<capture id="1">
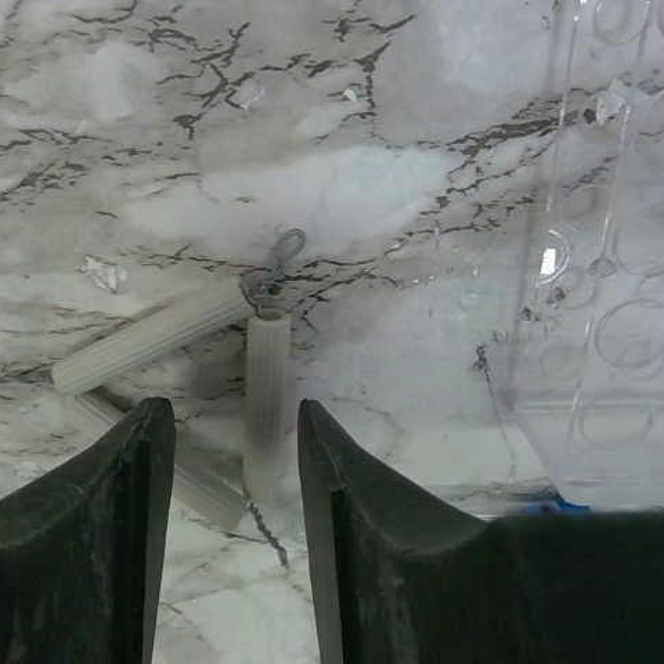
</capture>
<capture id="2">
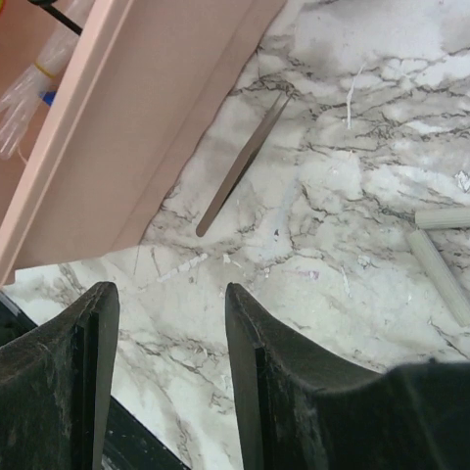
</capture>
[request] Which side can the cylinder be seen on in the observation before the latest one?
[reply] Left
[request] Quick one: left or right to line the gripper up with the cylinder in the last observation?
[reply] Right
